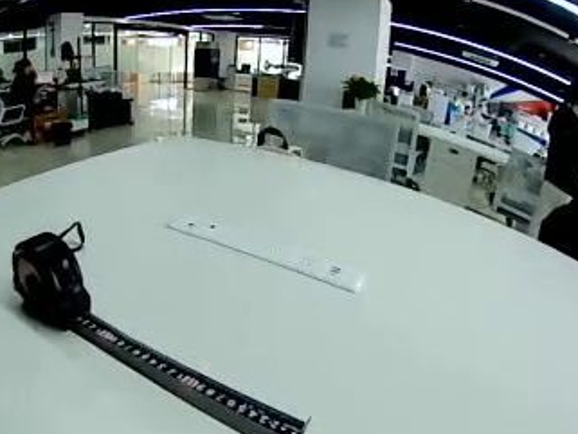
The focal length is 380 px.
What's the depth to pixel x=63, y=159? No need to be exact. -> 328 cm
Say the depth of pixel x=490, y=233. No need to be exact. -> 83 cm
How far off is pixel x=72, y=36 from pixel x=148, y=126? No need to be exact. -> 229 cm
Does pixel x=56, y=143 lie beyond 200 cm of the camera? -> Yes
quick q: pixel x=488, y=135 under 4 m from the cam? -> No
